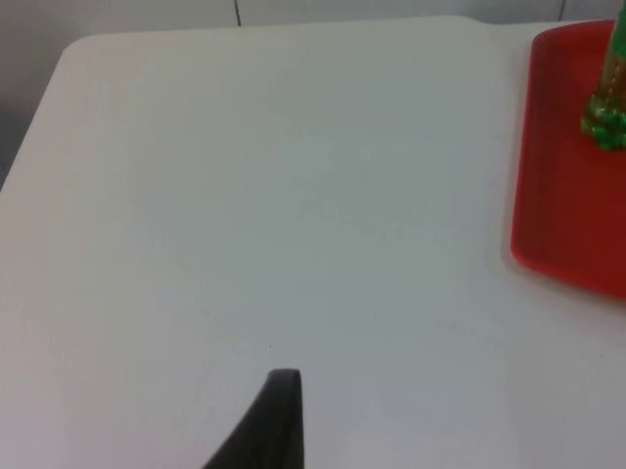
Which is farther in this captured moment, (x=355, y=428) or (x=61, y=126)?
(x=61, y=126)

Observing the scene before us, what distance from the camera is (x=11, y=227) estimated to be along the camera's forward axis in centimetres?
54.5

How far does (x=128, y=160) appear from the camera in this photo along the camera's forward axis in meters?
0.595

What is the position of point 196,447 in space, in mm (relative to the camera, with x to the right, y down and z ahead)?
(-81, 136, 404)

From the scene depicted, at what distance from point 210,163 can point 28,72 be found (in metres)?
0.373

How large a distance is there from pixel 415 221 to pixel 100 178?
0.992 feet

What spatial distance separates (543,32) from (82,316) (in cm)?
55.8

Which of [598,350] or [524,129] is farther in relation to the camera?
[524,129]

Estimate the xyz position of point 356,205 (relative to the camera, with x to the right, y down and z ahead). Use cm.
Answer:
(3.6, -3.6, 54.0)

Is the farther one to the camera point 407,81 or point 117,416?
point 407,81

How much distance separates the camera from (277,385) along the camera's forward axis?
105mm

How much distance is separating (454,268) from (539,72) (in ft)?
0.905

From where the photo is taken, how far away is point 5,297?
49.3 cm

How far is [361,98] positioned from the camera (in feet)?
2.101

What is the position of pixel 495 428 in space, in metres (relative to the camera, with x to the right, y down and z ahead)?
(0.119, 0.122, 0.403)

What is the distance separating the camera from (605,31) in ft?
2.157

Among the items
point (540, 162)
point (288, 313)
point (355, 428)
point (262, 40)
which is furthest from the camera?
point (262, 40)

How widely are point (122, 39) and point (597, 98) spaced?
1.769 feet

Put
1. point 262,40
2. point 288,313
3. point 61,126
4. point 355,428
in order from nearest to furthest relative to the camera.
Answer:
1. point 355,428
2. point 288,313
3. point 61,126
4. point 262,40

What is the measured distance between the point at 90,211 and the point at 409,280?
295mm

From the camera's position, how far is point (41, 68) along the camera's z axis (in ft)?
2.586

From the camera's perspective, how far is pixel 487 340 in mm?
446

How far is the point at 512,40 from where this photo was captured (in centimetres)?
69.4
